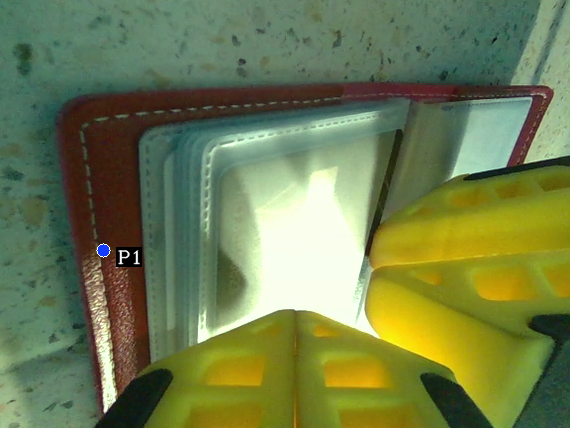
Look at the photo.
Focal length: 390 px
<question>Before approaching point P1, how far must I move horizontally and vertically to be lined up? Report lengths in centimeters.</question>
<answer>3.3 left / 3.3 up</answer>
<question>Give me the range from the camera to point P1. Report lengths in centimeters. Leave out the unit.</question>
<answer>6.7</answer>
